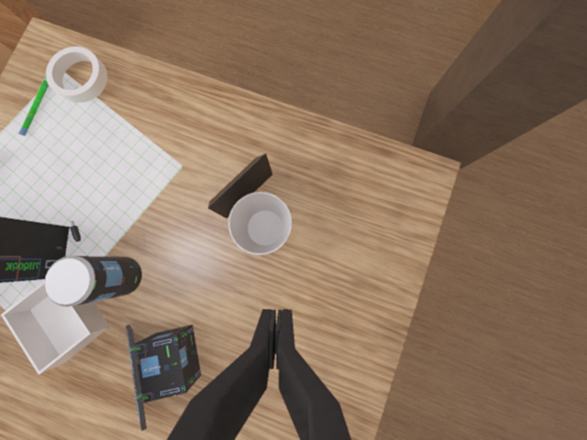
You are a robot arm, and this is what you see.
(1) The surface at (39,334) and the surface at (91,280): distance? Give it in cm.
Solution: 21.2
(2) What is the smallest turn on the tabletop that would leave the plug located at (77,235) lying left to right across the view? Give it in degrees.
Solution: 66
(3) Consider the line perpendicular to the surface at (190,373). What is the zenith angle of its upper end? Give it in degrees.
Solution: 90
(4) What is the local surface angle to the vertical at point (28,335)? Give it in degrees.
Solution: 0
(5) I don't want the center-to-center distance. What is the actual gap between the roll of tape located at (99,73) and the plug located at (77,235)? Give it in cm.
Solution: 22.6
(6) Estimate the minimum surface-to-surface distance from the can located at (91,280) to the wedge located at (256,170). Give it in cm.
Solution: 16.0
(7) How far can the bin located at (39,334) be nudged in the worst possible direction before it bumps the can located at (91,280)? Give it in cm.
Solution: 3.3
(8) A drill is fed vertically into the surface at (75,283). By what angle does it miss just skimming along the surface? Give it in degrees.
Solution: 90
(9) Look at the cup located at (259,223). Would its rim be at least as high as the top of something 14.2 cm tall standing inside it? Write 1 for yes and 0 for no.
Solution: 0
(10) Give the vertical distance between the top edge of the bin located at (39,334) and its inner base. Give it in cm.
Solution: 4.4
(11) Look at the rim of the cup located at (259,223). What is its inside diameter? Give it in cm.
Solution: 9.1
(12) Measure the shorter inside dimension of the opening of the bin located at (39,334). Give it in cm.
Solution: 8.8
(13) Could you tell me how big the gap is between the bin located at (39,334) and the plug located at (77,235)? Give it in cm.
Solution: 5.6
